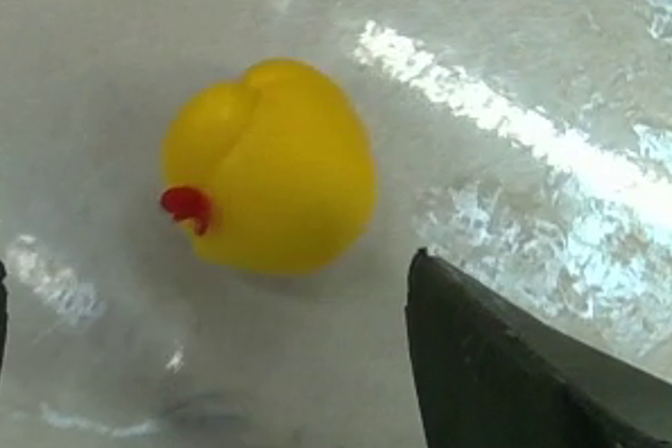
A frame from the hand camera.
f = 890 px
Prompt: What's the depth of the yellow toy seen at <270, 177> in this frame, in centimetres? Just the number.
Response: 14.0

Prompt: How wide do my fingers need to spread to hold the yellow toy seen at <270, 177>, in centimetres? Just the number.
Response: 3.5

